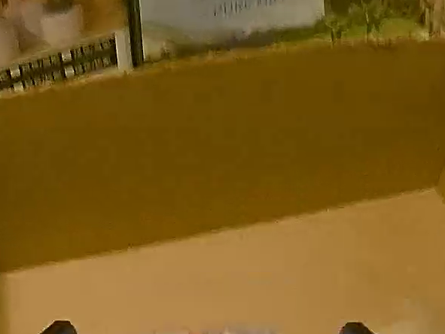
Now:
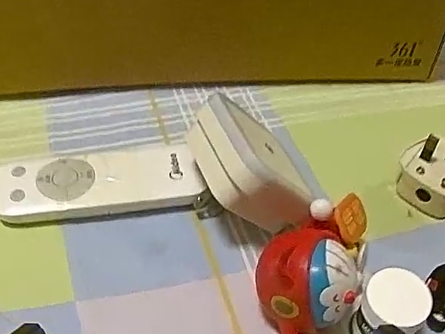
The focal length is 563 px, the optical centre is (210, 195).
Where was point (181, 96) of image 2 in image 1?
out of view
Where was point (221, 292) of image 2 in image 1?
out of view
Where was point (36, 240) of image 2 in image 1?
out of view
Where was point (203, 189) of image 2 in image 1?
out of view
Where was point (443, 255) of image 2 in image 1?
out of view
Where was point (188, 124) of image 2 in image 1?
out of view
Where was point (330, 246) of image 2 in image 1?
out of view
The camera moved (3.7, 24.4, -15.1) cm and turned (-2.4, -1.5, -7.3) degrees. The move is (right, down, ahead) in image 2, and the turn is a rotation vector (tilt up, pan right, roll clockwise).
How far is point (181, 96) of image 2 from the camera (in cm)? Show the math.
In image 1: out of view, so can't triangulate
Estimated depth ≈ 36.5 cm
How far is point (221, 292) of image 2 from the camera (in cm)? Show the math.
In image 1: out of view, so can't triangulate
Estimated depth ≈ 26.6 cm
